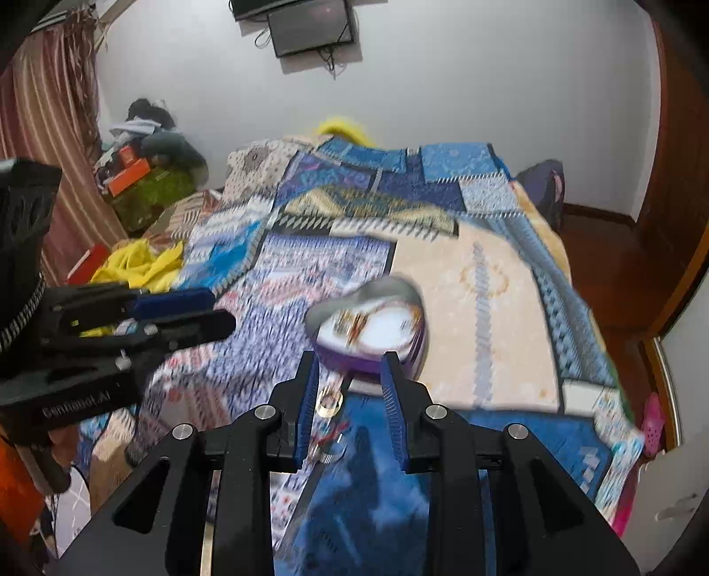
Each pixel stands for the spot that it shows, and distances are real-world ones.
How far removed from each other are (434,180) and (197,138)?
157.1cm

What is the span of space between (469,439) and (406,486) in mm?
105

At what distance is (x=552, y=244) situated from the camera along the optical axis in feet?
1.267

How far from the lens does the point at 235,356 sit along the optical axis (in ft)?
0.772

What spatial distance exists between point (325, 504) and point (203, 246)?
58.4cm

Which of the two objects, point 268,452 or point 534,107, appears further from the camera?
point 534,107

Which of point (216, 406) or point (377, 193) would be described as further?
point (377, 193)

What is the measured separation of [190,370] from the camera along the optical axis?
20.9 cm

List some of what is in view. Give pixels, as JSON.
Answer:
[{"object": "ring", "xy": [330, 401]}]

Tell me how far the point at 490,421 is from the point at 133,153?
180.6 centimetres

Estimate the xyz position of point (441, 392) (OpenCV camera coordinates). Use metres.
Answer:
(0.069, 0.072, 0.180)

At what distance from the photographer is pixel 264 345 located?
0.800ft

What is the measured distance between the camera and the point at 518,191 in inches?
20.13

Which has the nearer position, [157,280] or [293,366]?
[293,366]

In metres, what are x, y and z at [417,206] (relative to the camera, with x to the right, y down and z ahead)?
(0.101, -0.122, 0.363)

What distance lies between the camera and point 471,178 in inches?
21.88

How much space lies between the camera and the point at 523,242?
376mm

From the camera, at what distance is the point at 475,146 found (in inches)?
23.69
